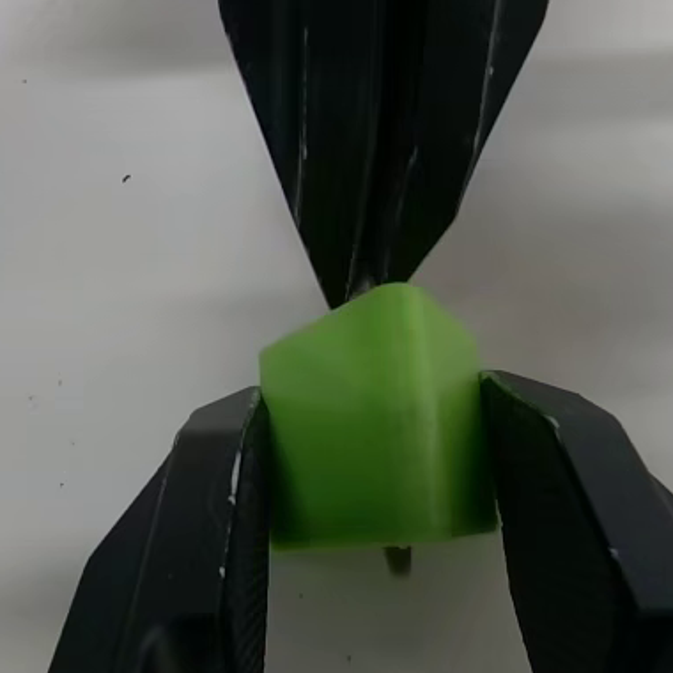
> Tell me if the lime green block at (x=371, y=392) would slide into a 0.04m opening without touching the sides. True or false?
True.
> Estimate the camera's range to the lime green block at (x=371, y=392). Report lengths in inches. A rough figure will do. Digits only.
3
